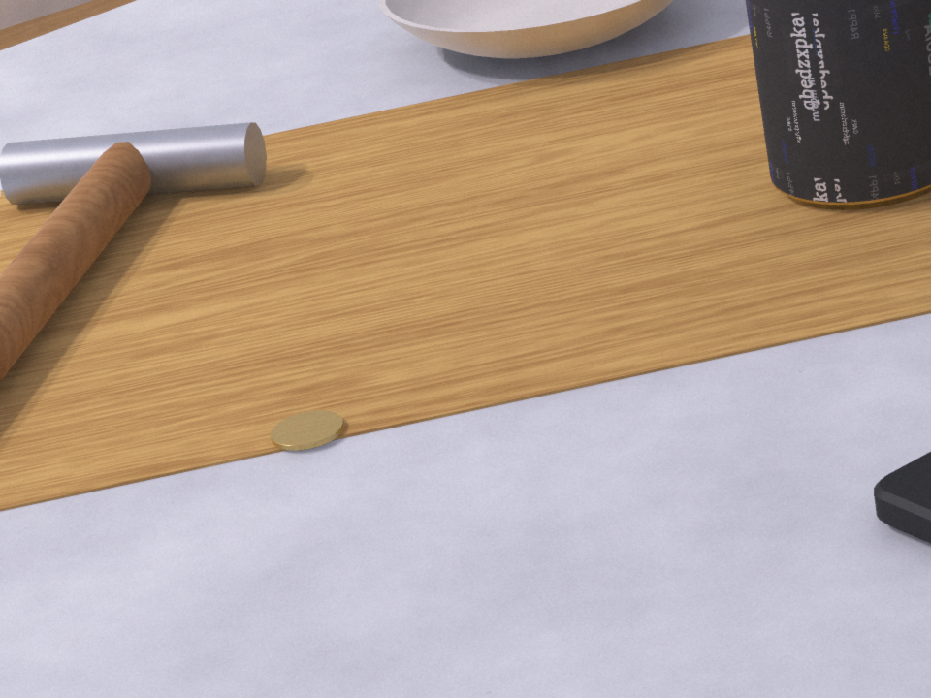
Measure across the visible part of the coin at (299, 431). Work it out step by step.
Actual span ≈ 2.6 cm
Opposite edges: (270, 437), (343, 423)
Span in the image = √((343 - 270)² + (437 - 423)²) = 74 px
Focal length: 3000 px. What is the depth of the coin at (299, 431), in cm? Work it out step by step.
Depth = focal length · actual span / span in the image = 3000 · 2.6 / 74 = 105.4 cm
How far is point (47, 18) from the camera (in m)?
3.725
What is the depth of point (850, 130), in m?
1.100
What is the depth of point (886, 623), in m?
0.852
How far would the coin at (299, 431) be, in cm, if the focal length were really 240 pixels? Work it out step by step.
Depth = focal length · actual span / span in the image = 240 · 2.6 / 74 = 8.4 cm
